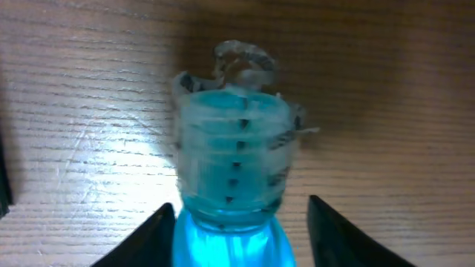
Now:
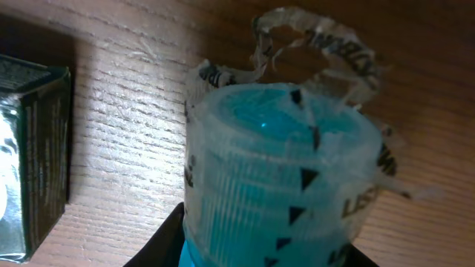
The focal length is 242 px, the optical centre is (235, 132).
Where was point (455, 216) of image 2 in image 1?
[391, 140]
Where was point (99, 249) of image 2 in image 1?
[57, 250]
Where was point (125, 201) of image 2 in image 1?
[67, 189]
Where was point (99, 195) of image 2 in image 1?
[40, 188]
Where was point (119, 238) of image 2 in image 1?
[73, 233]
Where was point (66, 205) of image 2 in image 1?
[11, 207]
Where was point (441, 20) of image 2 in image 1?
out of view
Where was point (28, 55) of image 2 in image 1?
out of view
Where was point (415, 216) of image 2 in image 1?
[354, 148]
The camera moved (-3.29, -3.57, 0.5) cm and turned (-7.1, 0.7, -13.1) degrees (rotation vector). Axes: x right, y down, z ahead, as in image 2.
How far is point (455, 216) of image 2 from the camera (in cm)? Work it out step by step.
Same point in image 1: (391, 140)
Lens distortion: small
Corrected for the turn = (391, 140) rotated by (7.1, -0.7, 13.1) degrees = (384, 145)
Parallax in x = 384 − 455 = -71 px
Pixels from centre = 384 − 235 = 149 px
Depth = (focal length × move right − pixels from centre × move ahead) / parallax = (242 × (-3.29) − 149 × 0.5) / (-71) = (-796.18 − 74.5) / (-71) = -870.68 / (-71) = 12.3 cm
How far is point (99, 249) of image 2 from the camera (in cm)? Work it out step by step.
Same point in image 1: (57, 250)
Lens distortion: small
Corrected for the turn = (57, 250) rotated by (7.1, -0.7, 13.1) degrees = (42, 175)
Parallax in y = 175 − 249 = -74 px
Pixels from centre = 175 − 132 = 43 px
Depth = (focal length × move down − pixels from centre × move ahead) / parallax = (242 × (-3.57) − 43 × 0.5) / (-74) = (-863.94 − 21.5) / (-74) = -885.44 / (-74) = 12.0 cm
